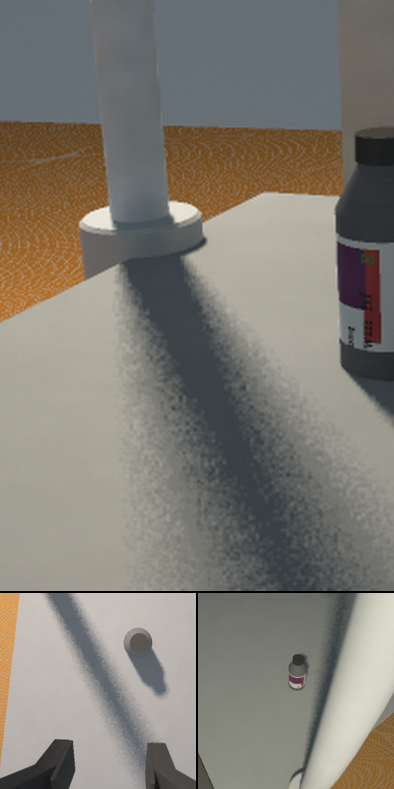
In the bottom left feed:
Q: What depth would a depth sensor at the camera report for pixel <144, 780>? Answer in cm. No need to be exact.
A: ~54 cm
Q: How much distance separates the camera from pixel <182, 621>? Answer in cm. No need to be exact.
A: ~46 cm
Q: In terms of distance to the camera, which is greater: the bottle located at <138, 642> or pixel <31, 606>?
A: pixel <31, 606>
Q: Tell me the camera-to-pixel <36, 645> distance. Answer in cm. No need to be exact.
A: ~50 cm
